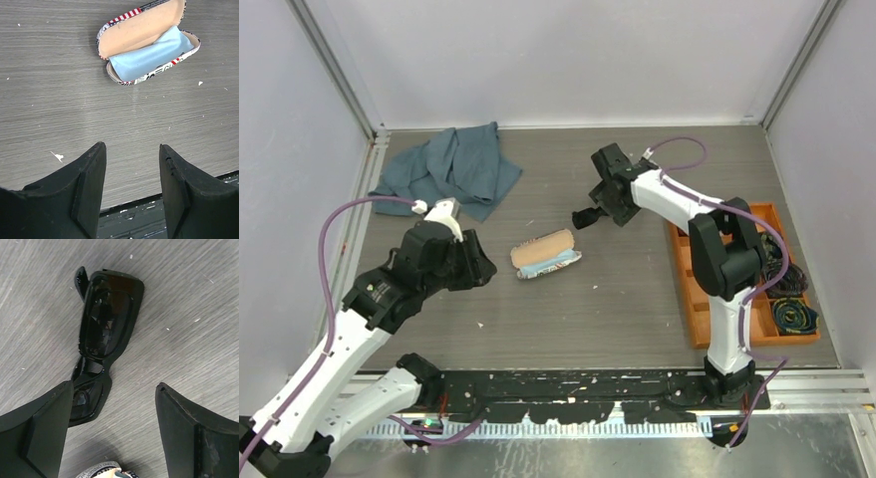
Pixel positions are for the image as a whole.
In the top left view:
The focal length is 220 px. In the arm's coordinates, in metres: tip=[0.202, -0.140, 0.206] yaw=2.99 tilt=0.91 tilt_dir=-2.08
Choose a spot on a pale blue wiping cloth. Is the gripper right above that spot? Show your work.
Pale blue wiping cloth: pixel (148, 52)
Going straight down, the gripper lands at: (81, 128)
Offset right in the image: about 0.099 m
Offset up in the image: about 0.117 m
Image right, in the arm's axes = (cos(yaw), sin(yaw)) = (cos(2.99), sin(2.99)) = (-0.989, 0.151)
Image up, in the arm's axes = (-sin(yaw), cos(yaw)) = (-0.151, -0.989)
Move = offset right * image right + offset up * image up = 0.099 * (-0.989, 0.151) + 0.117 * (-0.151, -0.989) = (-0.116, -0.101) m
New position = tip + move = (0.202, -0.140) + (-0.116, -0.101) = (0.086, -0.241) m
Distance to move = sqrt((-0.116)^2 + (-0.101)^2) = 0.154 m
Lined up (within 0.02 m)? 0.154 >= 0.02, so no
